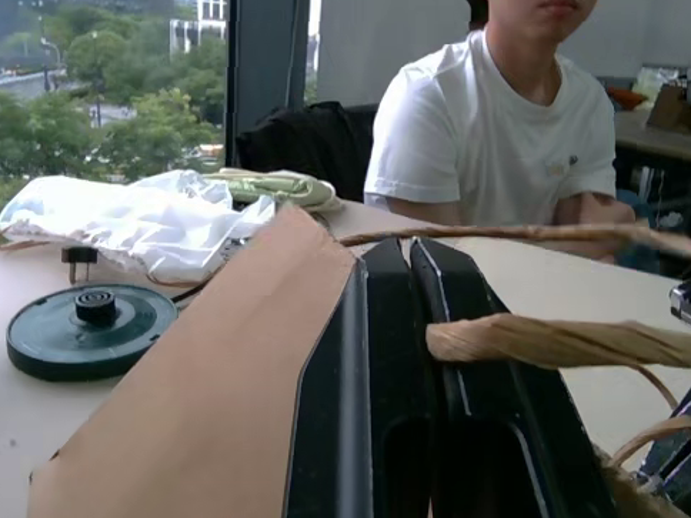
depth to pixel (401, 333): 6.3 cm
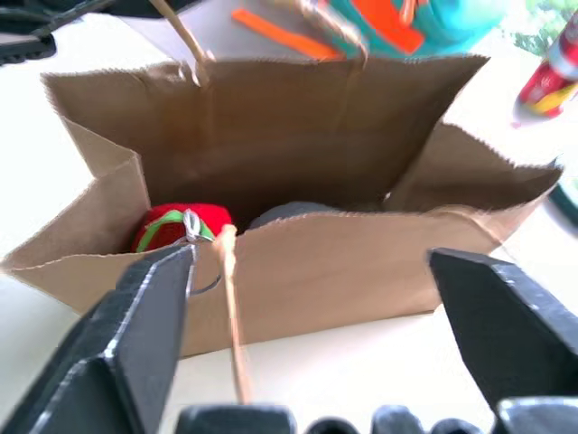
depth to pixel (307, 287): 18.4 cm
